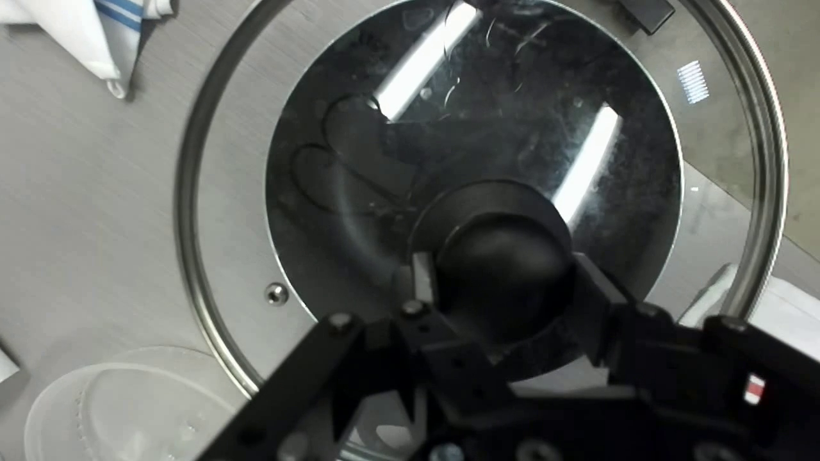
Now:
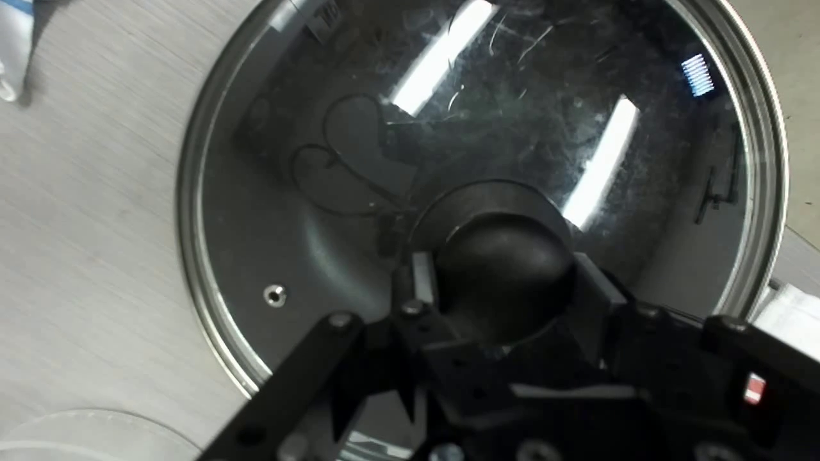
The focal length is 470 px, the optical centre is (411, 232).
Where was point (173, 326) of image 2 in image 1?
[237, 282]
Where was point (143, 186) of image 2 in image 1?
[218, 168]
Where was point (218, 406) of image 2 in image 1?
[270, 351]
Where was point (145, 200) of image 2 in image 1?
[218, 179]
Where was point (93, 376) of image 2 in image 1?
[174, 320]
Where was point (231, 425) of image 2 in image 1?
on the gripper
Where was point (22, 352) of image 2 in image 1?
[120, 298]
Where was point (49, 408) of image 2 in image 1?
[138, 344]
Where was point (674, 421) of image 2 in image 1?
on the gripper
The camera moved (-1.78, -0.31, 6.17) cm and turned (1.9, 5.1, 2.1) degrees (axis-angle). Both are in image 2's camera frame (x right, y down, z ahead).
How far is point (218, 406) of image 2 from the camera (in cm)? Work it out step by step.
Same point in image 1: (270, 351)
Lens distortion: small
Corrected for the turn = (270, 351) rotated by (-1.9, -5.1, -2.1) degrees = (226, 378)
Shift in y = 378 - 406 = -28 px
Pixels from centre = 378 - 232 = 146 px
Depth = (focal length * move down - pixels from centre * move ahead) / shift = (470 * (-0.31) - 146 * 6.17) / (-28) = (-145.7 - 900.82) / (-28) = -1046.52 / (-28) = 37.4 cm
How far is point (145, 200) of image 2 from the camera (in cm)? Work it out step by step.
Same point in image 1: (218, 179)
Lens distortion: small
Corrected for the turn = (218, 179) rotated by (-1.9, -5.1, -2.1) degrees = (166, 201)
Shift in x = 166 - 145 = 21 px
Pixels from centre = 166 - 411 = -245 px
Depth = (focal length * move right - pixels from centre * move ahead) / shift = (470 * (-1.78) - (-245) * 6.17) / 21 = (-836.6 - (-1511.65)) / 21 = 675.05 / 21 = 32.1 cm
